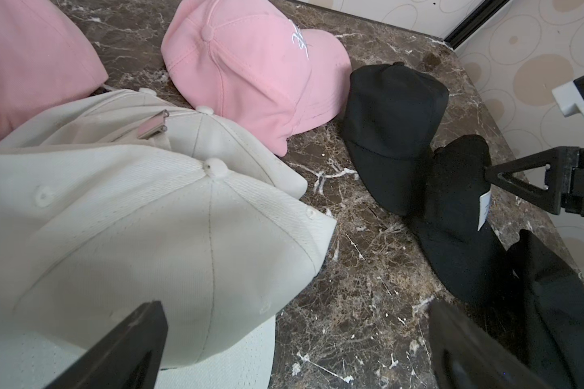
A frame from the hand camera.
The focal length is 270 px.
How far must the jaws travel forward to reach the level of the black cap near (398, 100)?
around 29.2 centimetres
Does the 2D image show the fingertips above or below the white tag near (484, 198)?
below
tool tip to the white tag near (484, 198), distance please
around 33.7 centimetres
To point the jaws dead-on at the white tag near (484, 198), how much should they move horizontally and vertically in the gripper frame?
right by 23.6 centimetres, then down by 10.2 centimetres
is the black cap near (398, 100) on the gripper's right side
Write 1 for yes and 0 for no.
1
